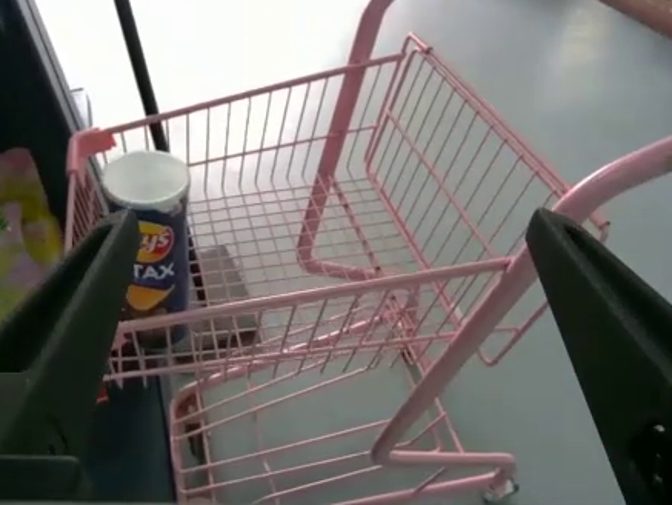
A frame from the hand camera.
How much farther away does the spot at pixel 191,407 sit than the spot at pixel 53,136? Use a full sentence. The extra depth of the spot at pixel 191,407 over the spot at pixel 53,136 is 39.8cm.
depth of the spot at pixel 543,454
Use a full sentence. From the viewpoint of this photo, the spot at pixel 543,454 is 110.0cm away.
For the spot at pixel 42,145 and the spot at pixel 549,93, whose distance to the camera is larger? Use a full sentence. Seen from the camera, of the spot at pixel 42,145 and the spot at pixel 549,93 the further one is the spot at pixel 549,93.
